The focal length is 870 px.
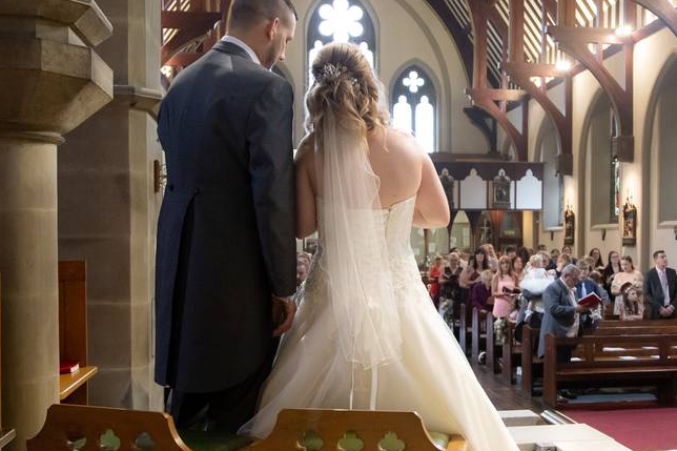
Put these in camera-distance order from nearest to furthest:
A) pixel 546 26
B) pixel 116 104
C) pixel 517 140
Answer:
1. pixel 116 104
2. pixel 546 26
3. pixel 517 140

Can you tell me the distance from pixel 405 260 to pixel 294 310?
14.1 inches

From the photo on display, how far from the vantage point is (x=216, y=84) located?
2413 millimetres

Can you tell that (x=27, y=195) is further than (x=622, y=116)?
No

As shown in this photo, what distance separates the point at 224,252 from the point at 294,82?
18.8m

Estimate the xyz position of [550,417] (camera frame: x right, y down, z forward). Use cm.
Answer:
(125, 113, 505)

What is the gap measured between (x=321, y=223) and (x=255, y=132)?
1.06ft

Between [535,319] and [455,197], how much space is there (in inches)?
397

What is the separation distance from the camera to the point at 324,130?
2.43 meters

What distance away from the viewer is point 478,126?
874 inches

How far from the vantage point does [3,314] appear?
2.57 meters

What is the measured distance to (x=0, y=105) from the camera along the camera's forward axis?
2487 millimetres

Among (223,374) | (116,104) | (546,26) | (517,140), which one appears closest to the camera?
(223,374)

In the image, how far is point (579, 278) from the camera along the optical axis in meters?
7.99

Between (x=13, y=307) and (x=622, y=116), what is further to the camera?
(x=622, y=116)

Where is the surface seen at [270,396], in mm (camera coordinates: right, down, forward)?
(-188, 475, 2400)

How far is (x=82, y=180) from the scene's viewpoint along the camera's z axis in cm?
419

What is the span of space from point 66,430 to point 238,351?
0.51 metres

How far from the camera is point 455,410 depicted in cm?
232

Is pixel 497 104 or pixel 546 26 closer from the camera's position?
pixel 546 26

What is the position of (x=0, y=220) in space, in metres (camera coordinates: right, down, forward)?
(-0.99, -0.02, 2.56)

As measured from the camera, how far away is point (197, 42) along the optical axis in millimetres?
11020

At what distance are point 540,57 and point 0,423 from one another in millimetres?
16929
